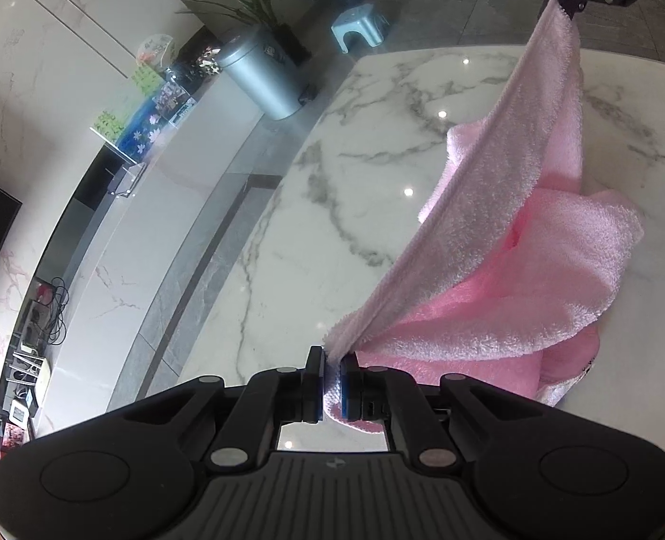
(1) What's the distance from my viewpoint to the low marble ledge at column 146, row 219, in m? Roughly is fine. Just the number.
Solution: 1.20
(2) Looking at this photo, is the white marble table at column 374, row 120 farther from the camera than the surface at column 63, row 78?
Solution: no
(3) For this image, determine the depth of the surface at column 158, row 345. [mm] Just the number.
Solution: 1153
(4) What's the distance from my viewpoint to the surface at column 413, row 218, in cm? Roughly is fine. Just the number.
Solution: 35
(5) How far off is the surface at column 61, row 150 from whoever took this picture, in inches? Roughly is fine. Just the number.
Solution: 41
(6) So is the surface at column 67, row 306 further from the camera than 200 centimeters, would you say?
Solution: no
